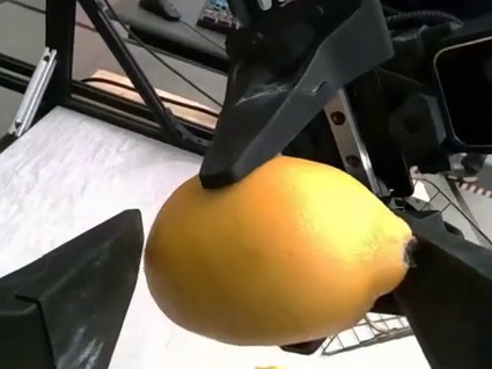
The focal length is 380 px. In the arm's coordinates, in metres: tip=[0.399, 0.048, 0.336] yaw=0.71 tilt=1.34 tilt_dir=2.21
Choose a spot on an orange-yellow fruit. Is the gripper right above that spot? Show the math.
Orange-yellow fruit: at (274, 249)
Where the gripper would land: (260, 226)
Offset right in the picture ≈ -0.003 m
Offset up in the picture ≈ -0.020 m
Picture right, in the arm's axes = (cos(yaw), sin(yaw)) = (cos(0.71), sin(0.71)) = (0.758, 0.652)
Picture up, in the arm's axes = (-sin(yaw), cos(yaw)) = (-0.652, 0.758)
Move = offset right · picture right + offset up · picture up = -0.003 · (0.758, 0.652) + (-0.020) · (-0.652, 0.758) = (0.011, -0.017) m
Goal = tip + move = (0.399, 0.048) + (0.011, -0.017) = (0.410, 0.031) m
Length of the move = √(0.011² + (-0.017)²) = 0.02025 m
Lined up (within 0.02 m)? 0.02025 ≥ 0.02, so no
